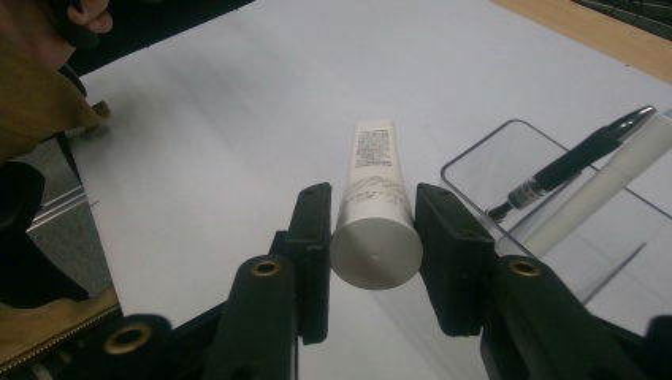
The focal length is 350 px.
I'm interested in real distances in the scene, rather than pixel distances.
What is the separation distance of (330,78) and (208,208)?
192 mm

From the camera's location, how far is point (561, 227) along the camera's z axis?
17.3 centimetres

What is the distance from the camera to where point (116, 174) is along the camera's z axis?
0.33m

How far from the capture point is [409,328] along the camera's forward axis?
0.23 m

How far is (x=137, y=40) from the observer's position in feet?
1.54

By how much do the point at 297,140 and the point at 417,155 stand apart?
0.377 feet

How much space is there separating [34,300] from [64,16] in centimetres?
33.0

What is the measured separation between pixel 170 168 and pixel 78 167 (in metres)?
0.10

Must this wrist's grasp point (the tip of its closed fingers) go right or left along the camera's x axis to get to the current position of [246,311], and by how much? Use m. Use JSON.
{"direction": "left", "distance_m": 0.024}

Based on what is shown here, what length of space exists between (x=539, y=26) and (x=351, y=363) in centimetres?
41.9

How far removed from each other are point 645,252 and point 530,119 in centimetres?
14.0

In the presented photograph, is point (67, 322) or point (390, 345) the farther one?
point (67, 322)

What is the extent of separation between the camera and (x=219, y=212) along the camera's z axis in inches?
11.64

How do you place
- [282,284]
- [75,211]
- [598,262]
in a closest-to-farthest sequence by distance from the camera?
1. [282,284]
2. [598,262]
3. [75,211]

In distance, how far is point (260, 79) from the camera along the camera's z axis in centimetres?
39.0

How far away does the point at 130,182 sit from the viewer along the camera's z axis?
324mm

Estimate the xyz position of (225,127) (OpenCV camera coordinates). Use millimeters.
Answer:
(-112, -64, 352)

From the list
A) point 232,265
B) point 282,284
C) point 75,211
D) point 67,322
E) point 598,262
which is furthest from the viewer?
point 75,211

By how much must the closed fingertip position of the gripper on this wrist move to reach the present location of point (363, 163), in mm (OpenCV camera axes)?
(1, -16, 9)

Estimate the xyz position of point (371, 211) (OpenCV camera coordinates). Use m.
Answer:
(0.009, 0.005, 0.087)

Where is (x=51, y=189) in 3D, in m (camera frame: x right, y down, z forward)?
(-1.041, -0.002, 1.251)

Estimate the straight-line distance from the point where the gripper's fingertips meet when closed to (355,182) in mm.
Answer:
11

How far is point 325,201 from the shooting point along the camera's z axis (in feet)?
0.31

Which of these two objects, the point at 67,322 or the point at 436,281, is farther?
the point at 67,322

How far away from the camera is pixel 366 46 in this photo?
1.333 feet

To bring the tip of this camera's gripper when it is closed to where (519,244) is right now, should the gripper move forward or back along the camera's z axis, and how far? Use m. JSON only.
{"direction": "forward", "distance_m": 0.038}

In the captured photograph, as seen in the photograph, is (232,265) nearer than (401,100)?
Yes
